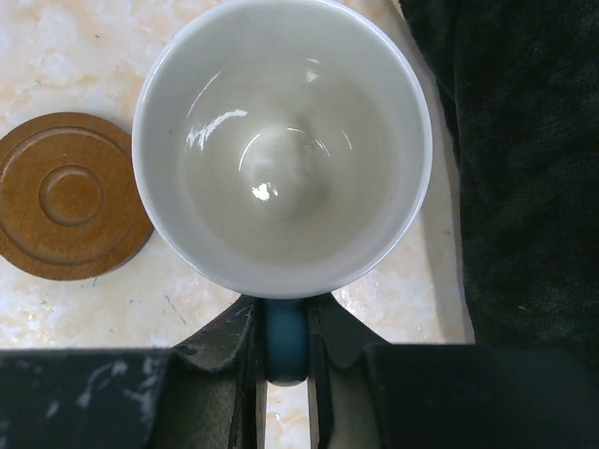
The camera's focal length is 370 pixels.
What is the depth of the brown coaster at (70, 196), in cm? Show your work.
Actual span ≈ 10.7 cm
Edge pixels: (76, 113), (76, 279)
Apparent span = 279 − 113 = 166 px
Depth = focal length × actual span ÷ apparent span = 370 × 10.7 ÷ 166 = 23.8 cm
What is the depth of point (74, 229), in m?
0.23
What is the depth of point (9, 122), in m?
0.24
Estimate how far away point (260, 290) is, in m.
0.10
